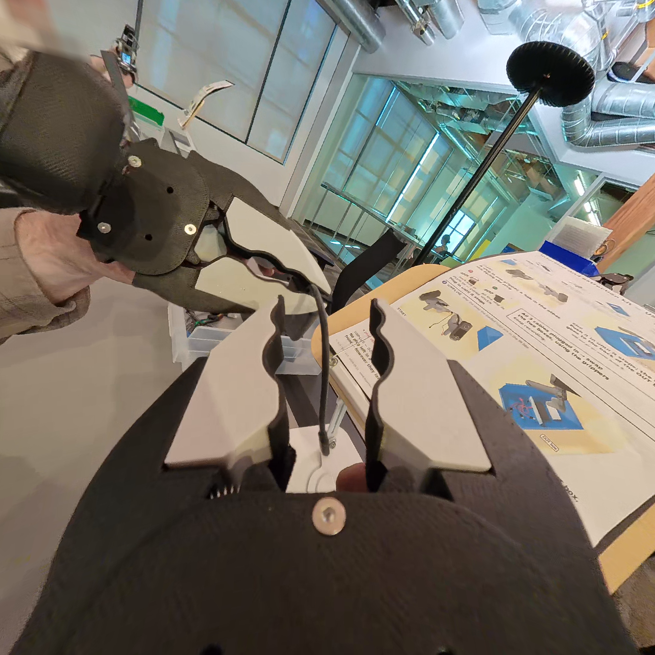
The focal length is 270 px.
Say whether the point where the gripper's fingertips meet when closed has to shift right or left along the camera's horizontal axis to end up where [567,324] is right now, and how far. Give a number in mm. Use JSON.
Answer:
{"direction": "right", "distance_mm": 283}

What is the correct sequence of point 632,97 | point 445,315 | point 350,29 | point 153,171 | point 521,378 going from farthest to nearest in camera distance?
point 350,29 → point 632,97 → point 445,315 → point 521,378 → point 153,171

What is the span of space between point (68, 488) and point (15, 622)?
9.1cm

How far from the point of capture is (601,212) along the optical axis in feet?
13.935

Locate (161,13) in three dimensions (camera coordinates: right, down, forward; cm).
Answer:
(-196.2, -371.7, 325.6)

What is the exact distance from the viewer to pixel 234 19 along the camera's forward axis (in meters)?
3.550

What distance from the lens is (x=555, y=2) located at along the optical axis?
2092 mm

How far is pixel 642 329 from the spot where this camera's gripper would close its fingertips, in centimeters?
43.3

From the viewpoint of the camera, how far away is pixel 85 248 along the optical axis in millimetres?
182

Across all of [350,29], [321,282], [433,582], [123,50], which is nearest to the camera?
[433,582]

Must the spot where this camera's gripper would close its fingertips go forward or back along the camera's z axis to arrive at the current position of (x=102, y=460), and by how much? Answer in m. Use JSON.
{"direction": "forward", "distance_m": 0.138}

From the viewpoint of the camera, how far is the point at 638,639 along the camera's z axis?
1372mm

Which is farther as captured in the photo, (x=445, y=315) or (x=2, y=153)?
(x=445, y=315)

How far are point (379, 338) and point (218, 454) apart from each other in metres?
0.065

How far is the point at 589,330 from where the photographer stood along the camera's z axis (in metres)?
0.320

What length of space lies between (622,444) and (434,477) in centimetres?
30.0

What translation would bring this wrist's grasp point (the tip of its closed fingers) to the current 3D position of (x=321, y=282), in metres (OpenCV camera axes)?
(-0.005, -0.019, 0.054)

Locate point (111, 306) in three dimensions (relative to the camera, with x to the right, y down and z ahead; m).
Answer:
(-0.367, -0.036, 0.467)

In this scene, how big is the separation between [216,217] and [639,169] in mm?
4265

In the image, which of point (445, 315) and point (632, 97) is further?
point (632, 97)

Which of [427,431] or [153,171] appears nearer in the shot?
[427,431]

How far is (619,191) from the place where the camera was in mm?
3856

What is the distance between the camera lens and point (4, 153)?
75 mm

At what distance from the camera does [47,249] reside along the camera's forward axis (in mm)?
186

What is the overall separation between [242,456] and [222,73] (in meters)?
5.372

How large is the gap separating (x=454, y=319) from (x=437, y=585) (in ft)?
1.105

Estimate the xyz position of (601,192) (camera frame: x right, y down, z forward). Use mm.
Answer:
(3935, -1944, 3949)
